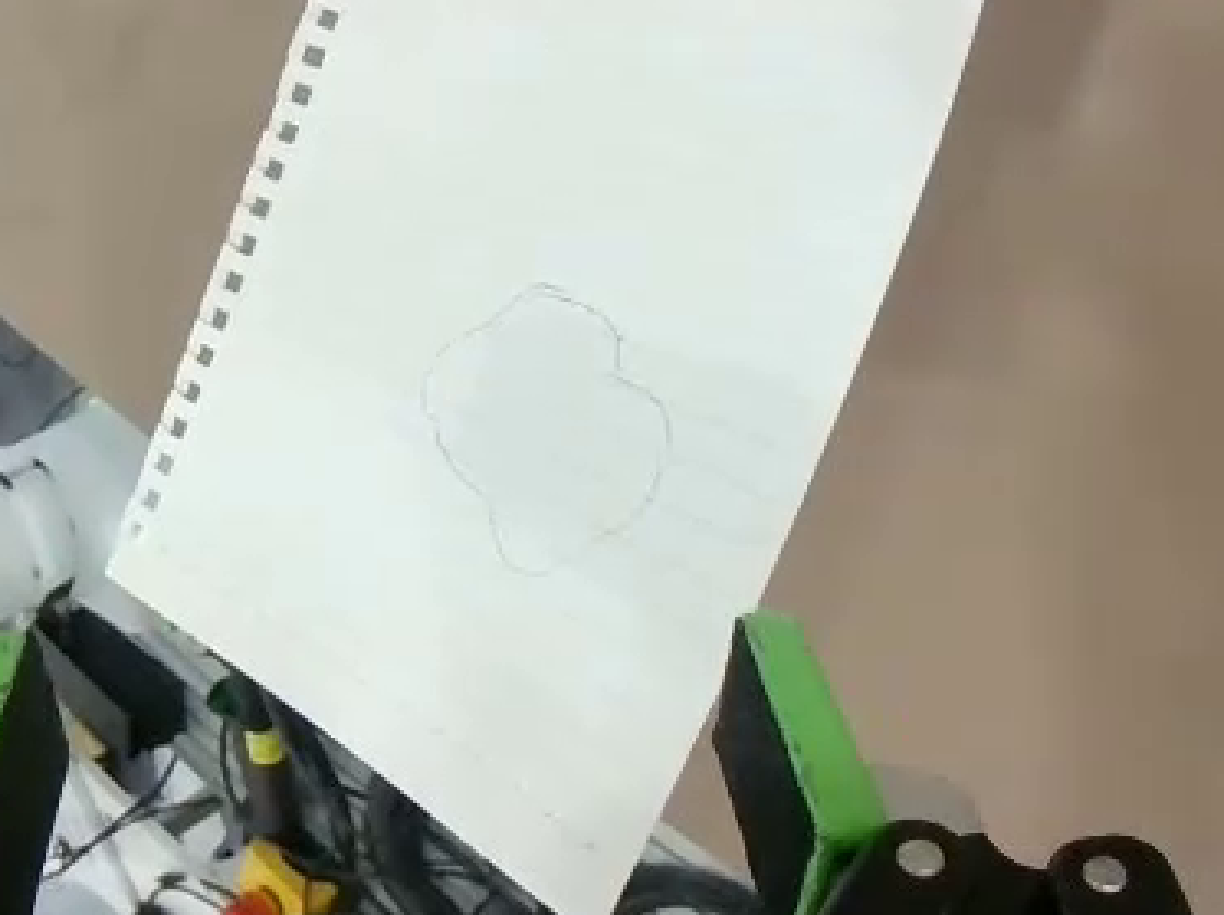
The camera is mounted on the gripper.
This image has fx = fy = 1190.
1. Quick check: width of the scribble at pixel 536,414? Use a full sentence.
To fit around the scribble at pixel 536,414, the fingers should spread 1.4 inches.
2. Can you estimate how far the scribble at pixel 536,414 is from the spiral notebook at pixel 589,178? Use a full sentence.
A string stretched from the spiral notebook at pixel 589,178 to the scribble at pixel 536,414 would measure 1.7 inches.
